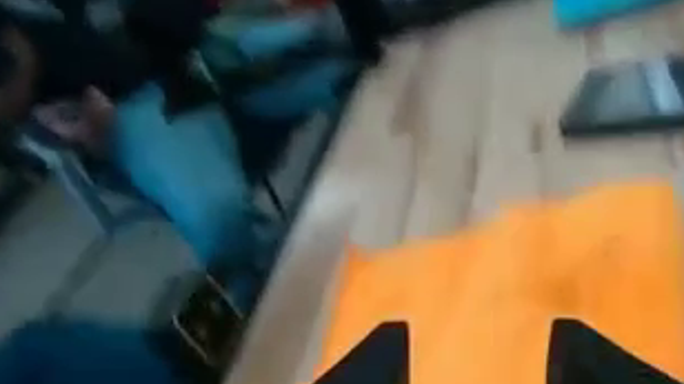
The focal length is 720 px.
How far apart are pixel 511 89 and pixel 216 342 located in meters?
0.294

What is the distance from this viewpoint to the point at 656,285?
304 millimetres

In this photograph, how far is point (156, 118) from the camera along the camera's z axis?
87.4 centimetres

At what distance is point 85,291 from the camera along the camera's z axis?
2.590 meters

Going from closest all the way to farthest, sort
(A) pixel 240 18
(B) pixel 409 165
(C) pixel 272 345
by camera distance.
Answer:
(C) pixel 272 345
(B) pixel 409 165
(A) pixel 240 18

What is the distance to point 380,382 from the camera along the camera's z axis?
0.260 ft

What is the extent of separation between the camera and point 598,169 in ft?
1.358

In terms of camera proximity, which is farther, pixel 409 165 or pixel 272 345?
pixel 409 165

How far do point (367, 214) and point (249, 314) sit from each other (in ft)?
0.343

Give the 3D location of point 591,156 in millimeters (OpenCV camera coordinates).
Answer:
(153, -22, 427)

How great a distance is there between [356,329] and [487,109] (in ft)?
0.748

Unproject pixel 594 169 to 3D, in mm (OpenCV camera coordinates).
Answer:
(151, -13, 415)

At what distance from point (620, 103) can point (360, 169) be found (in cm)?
20.1

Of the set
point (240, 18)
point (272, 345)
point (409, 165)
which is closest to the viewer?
point (272, 345)

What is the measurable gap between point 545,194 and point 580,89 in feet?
0.365

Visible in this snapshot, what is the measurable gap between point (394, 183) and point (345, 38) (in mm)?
289

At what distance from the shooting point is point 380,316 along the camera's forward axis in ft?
1.261

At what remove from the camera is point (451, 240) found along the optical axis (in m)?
0.409

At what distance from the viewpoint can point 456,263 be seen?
0.384m

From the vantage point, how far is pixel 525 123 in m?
0.497

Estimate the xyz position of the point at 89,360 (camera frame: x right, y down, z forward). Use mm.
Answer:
(-238, 162, 700)
